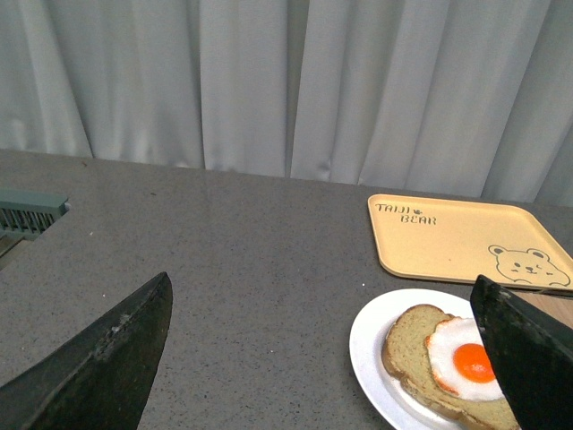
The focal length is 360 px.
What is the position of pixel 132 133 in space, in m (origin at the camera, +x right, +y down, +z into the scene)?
(-0.331, -0.188, 0.766)

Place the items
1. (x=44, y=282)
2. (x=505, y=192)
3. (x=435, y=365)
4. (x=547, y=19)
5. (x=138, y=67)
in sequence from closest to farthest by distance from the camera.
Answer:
(x=435, y=365)
(x=44, y=282)
(x=547, y=19)
(x=138, y=67)
(x=505, y=192)

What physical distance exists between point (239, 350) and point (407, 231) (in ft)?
1.189

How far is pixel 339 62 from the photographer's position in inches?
24.11

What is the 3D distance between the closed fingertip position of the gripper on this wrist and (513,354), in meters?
0.049

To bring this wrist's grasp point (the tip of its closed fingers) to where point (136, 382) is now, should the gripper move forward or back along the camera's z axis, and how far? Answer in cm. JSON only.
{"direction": "back", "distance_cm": 2.2}

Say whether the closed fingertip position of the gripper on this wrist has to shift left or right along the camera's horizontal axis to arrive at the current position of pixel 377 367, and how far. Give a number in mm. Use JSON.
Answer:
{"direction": "right", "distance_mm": 86}

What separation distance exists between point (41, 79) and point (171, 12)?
1.010 feet

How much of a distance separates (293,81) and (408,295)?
430 millimetres

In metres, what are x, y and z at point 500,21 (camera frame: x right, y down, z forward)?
(0.337, -0.312, 0.555)

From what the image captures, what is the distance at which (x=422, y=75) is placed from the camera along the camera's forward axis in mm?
596

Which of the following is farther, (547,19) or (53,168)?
(53,168)

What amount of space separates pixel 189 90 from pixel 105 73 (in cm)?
17.4

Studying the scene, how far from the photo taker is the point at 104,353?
0.068 meters

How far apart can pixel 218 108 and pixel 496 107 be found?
0.505m

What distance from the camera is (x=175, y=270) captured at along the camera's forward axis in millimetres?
500

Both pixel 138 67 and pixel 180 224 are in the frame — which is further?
pixel 138 67

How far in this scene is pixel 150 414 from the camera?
13.08 inches

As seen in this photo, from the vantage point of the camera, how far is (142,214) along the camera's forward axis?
2.023 ft

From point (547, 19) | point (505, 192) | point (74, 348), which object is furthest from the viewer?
point (505, 192)

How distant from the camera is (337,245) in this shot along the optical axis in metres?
0.575

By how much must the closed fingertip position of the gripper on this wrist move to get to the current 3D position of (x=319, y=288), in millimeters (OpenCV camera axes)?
(36, 72, 385)

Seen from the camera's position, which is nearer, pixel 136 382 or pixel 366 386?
pixel 136 382

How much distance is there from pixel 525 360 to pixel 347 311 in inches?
15.23

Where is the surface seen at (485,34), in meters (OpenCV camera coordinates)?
(0.320, -0.297, 0.567)

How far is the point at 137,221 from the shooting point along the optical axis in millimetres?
598

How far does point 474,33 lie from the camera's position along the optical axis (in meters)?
0.569
